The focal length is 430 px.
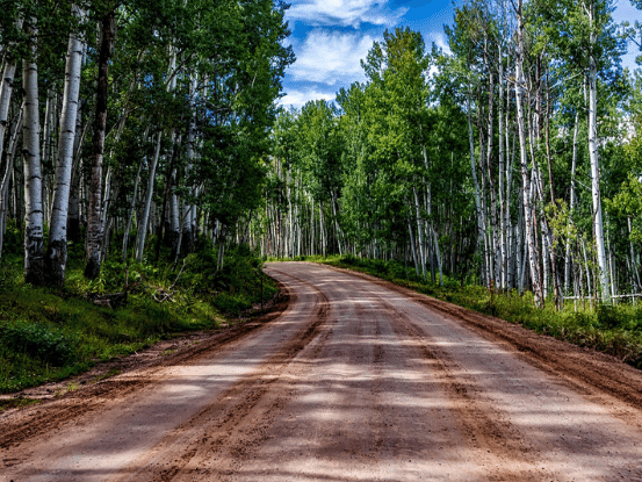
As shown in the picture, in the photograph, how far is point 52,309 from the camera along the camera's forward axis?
29.5 ft

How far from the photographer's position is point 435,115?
75.7 feet

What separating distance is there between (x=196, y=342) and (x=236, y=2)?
41.2 feet

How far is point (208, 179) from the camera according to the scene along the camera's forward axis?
1829 cm

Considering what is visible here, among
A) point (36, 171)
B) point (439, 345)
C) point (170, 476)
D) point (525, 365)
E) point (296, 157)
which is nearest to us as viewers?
point (170, 476)

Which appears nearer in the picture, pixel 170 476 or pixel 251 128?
pixel 170 476

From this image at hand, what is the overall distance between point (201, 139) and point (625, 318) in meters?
15.1

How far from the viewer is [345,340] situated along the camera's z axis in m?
8.69

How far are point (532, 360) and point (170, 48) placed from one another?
1755 centimetres

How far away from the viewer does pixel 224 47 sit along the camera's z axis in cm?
1451

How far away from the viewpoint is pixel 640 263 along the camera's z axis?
3998cm

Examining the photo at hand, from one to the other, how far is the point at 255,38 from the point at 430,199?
12.6 metres

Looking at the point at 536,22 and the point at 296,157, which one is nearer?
the point at 536,22

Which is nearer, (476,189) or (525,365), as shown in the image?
(525,365)

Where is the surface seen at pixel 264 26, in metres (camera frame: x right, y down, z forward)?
(-2.63, -10.04, 19.84)

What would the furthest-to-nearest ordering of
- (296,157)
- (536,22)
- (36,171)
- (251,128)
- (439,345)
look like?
1. (296,157)
2. (251,128)
3. (536,22)
4. (36,171)
5. (439,345)

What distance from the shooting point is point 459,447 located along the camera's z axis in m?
3.55

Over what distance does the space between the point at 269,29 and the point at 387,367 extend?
763 inches

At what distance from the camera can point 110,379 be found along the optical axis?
6.42 meters

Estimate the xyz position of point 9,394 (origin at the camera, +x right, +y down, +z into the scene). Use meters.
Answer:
(-3.96, 1.94, 5.85)

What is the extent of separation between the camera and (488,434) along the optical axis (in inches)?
150

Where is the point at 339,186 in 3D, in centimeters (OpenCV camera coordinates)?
(191, -550, 4284)

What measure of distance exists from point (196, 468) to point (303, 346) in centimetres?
496
